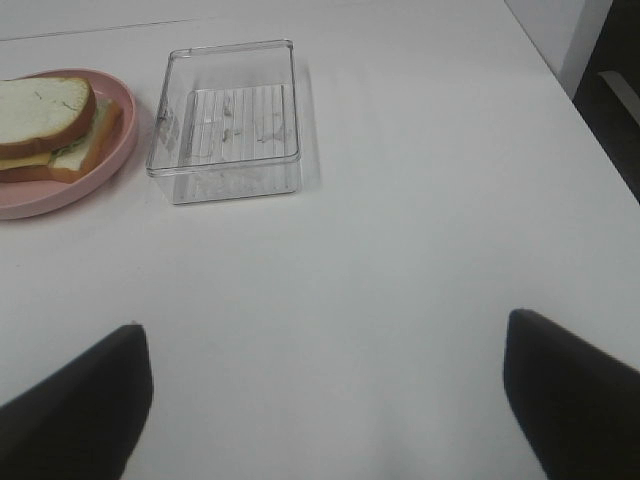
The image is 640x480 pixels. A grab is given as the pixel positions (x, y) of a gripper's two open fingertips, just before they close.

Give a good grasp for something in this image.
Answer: [[150, 125], [188, 124]]

